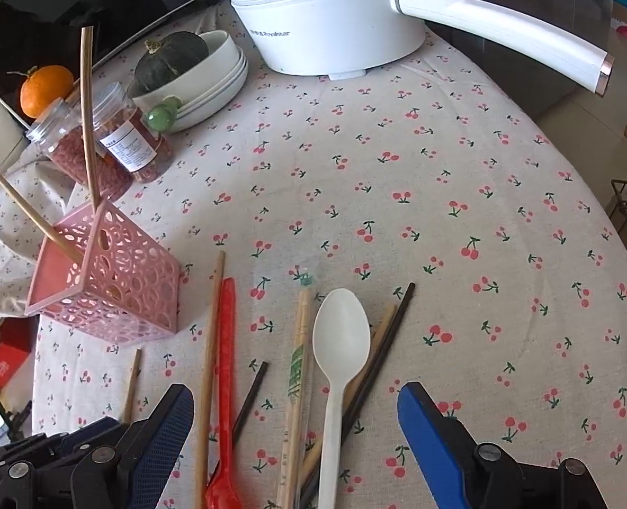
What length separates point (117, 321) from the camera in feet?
0.64

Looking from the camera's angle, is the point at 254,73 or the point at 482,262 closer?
the point at 482,262

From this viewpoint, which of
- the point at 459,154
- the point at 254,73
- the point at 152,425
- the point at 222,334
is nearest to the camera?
the point at 152,425

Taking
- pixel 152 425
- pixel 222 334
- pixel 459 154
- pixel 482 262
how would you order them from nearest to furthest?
pixel 152 425 → pixel 482 262 → pixel 222 334 → pixel 459 154

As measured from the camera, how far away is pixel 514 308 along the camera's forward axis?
0.17 metres

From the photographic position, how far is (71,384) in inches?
9.29

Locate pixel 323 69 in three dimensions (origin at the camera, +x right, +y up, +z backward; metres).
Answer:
(0.013, 0.209, -0.323)

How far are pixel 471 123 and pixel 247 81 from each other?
11.26 inches

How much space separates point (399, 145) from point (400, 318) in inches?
6.09

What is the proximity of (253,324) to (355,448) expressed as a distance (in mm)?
107

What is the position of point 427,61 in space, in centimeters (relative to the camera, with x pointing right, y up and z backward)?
(13.5, 23.5, -32.4)

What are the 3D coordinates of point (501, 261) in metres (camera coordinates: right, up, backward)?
(0.125, -0.001, -0.192)

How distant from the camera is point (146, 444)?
0.225 feet

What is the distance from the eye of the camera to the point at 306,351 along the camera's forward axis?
0.638 ft

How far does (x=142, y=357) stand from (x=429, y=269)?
0.23m

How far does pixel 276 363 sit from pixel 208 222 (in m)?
0.14

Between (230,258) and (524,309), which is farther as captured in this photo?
(230,258)

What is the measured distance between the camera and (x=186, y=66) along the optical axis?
1.050 ft

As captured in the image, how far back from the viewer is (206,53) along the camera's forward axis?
13.27 inches

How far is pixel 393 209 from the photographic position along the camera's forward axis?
0.24 metres

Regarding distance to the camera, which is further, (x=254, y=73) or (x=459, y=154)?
(x=254, y=73)

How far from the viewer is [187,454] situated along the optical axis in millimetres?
179

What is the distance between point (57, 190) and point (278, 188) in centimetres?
46.9
